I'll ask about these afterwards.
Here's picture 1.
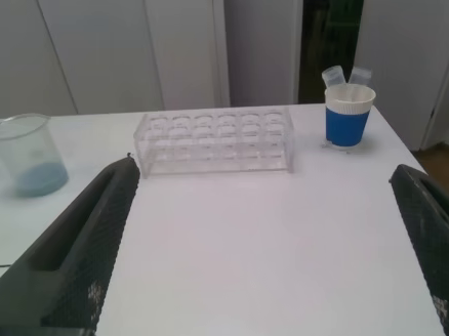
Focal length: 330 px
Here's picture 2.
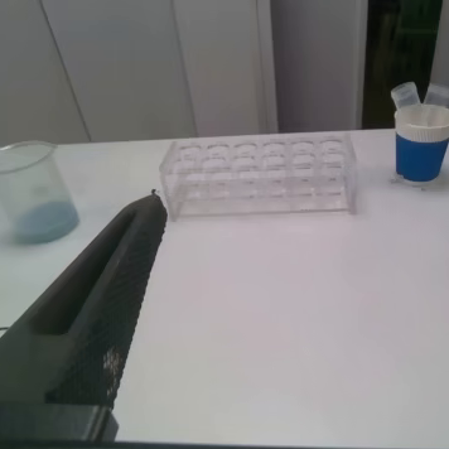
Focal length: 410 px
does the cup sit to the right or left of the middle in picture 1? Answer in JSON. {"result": "left"}
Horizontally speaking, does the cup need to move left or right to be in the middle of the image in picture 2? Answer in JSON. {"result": "right"}
